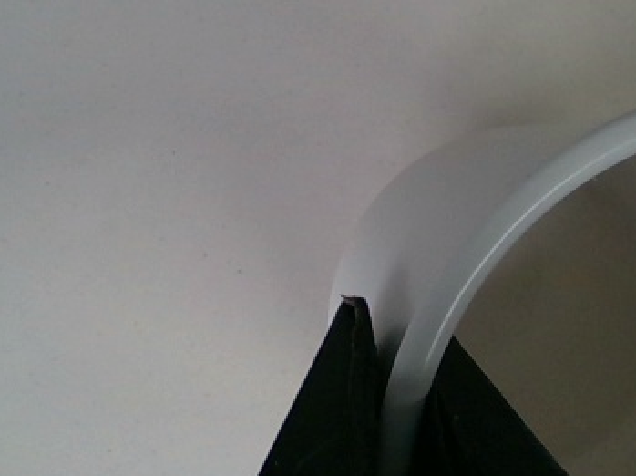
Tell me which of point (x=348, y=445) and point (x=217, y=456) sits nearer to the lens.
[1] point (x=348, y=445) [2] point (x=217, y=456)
[1]

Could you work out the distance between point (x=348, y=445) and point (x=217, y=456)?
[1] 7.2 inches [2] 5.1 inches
[2]

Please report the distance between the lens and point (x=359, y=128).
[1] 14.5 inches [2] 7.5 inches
[2]

